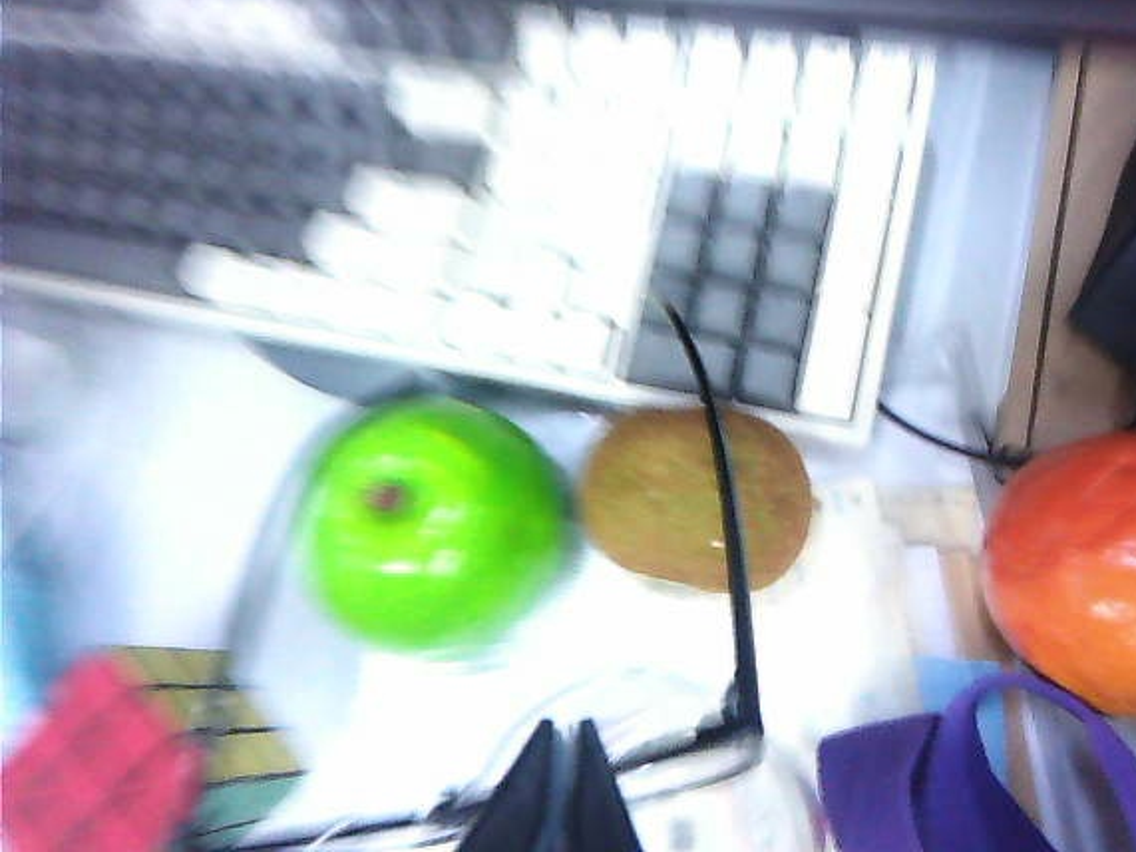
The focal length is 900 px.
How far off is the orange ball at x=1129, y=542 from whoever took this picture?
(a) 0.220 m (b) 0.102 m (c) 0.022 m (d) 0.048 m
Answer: (a)
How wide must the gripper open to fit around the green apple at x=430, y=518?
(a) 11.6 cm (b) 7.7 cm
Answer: (b)
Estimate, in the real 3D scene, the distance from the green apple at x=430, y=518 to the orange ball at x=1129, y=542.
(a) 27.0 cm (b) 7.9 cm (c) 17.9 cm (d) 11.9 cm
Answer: (c)
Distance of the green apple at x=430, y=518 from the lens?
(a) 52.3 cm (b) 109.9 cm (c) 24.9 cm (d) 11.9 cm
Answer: (c)
